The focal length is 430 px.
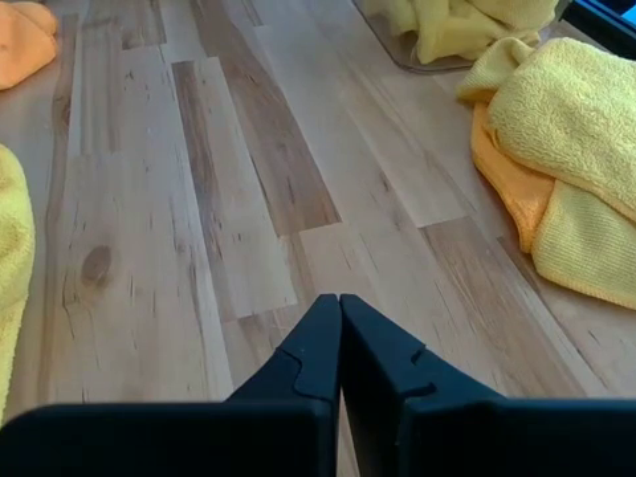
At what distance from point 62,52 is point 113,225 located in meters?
0.248

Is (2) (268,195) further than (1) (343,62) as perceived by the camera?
No

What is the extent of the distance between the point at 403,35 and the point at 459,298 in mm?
307

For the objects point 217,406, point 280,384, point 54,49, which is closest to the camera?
point 217,406

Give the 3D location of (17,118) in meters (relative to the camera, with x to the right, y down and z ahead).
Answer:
(-0.247, -0.099, 0.341)

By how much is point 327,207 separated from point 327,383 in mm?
229

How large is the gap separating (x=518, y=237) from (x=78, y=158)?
314 millimetres

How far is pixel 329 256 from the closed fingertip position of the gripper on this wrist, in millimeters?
153

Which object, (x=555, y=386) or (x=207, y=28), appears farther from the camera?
(x=207, y=28)

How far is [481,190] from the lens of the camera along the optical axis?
0.302 metres

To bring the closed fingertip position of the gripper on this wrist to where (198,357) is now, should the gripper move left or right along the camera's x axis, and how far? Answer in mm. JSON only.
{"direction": "left", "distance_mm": 69}

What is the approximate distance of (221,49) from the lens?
413 millimetres

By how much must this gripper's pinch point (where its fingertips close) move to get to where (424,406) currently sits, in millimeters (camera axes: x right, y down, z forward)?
(8, 3, -53)

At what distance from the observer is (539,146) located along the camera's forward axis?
0.278 m

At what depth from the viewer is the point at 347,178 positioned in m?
0.306

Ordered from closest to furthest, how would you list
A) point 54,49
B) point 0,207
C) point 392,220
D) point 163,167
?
1. point 0,207
2. point 392,220
3. point 163,167
4. point 54,49

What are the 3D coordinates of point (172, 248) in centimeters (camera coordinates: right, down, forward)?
(-9.0, 0.6, 26.3)

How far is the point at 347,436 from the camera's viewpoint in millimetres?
199

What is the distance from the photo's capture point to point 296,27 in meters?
0.444

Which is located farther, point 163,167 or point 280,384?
point 163,167

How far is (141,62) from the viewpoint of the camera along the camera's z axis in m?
0.397

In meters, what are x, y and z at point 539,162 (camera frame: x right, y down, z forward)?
(0.140, -0.048, 0.276)

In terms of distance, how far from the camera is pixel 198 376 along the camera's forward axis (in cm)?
21.3

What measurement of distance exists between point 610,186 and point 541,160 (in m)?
0.041

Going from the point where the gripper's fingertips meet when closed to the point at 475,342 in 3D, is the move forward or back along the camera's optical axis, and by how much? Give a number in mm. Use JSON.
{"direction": "forward", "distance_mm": 121}

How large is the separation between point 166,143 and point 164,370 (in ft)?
0.597

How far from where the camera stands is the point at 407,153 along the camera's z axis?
0.324 metres
